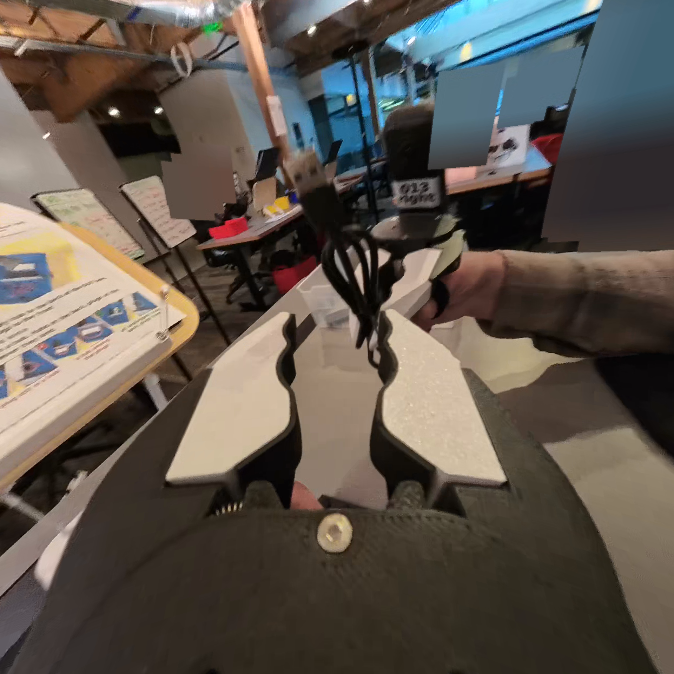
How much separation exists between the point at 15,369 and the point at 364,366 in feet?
1.288

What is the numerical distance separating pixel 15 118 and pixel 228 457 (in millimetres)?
5269

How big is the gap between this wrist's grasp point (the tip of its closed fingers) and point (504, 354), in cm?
35.3

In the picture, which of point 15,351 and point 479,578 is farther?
point 15,351

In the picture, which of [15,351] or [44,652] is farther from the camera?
[15,351]

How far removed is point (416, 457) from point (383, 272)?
179 mm

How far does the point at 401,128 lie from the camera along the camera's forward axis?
0.205 m

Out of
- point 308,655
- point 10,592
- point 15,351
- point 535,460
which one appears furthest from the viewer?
point 10,592

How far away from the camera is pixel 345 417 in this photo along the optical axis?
384mm

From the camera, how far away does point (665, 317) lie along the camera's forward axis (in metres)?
0.274

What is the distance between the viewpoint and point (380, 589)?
1.68 inches

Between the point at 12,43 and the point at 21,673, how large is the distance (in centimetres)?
541.3

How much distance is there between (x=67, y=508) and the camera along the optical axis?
38.0 centimetres

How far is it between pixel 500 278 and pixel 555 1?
7530 millimetres

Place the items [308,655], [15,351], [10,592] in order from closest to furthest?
1. [308,655]
2. [15,351]
3. [10,592]

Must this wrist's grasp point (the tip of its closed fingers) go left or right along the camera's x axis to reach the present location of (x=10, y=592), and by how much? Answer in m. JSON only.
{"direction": "left", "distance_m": 0.354}

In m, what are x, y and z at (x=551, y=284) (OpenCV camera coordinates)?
(0.219, -0.054, 0.289)

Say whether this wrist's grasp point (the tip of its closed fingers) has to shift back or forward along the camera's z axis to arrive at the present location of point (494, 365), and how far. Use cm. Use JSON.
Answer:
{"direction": "forward", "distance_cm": 24.7}

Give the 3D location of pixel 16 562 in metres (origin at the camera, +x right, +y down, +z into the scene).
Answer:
(-0.378, 0.266, 0.333)

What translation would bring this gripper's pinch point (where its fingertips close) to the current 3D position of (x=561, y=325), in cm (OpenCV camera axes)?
(23.9, -0.2, 16.0)

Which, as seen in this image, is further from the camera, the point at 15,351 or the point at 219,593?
the point at 15,351

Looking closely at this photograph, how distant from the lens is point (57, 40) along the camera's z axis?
134.09 inches

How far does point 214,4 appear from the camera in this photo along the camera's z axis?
3095 mm

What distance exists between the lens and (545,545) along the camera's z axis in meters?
0.051

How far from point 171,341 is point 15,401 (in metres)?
0.131

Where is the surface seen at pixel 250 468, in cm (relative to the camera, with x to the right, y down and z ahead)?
(-2.0, 3.0, 6.4)

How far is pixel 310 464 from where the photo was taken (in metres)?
0.339
